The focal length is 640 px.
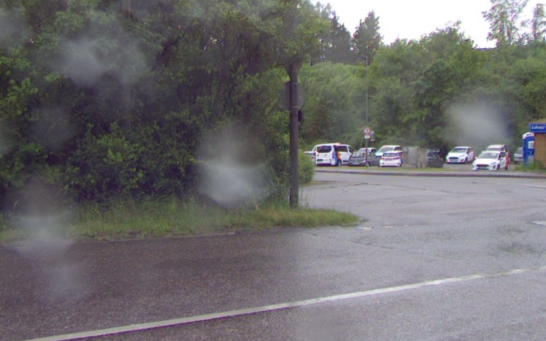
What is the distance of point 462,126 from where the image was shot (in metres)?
65.1

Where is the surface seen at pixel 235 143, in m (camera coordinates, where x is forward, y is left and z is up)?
(12.70, 0.77, 0.53)

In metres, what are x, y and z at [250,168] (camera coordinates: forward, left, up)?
(12.88, 0.49, 0.05)

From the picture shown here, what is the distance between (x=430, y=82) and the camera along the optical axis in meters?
68.4

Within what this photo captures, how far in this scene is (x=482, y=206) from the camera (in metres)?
16.4

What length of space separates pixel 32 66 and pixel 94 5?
1673 mm

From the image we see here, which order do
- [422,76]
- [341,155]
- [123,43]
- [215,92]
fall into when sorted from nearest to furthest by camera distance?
[123,43] < [215,92] < [341,155] < [422,76]

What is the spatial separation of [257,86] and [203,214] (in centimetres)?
263

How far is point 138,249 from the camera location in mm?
11699

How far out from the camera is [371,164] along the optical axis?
49.7 m

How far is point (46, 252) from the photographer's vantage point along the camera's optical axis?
1060 cm

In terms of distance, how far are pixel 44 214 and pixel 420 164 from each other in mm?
36884

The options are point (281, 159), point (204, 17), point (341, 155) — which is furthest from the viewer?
point (341, 155)

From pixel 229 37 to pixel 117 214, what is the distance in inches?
179

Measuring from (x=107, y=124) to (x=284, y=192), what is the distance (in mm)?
4492

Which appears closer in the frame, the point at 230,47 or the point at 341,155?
the point at 230,47

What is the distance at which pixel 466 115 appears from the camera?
64421 millimetres

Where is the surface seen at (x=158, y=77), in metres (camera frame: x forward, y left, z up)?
(12.23, 2.24, 1.76)

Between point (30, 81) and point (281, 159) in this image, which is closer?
point (30, 81)

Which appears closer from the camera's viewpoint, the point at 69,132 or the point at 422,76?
the point at 69,132

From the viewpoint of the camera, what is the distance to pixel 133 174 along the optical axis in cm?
1089

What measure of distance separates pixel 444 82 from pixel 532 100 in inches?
306

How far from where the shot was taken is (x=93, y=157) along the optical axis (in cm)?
1140
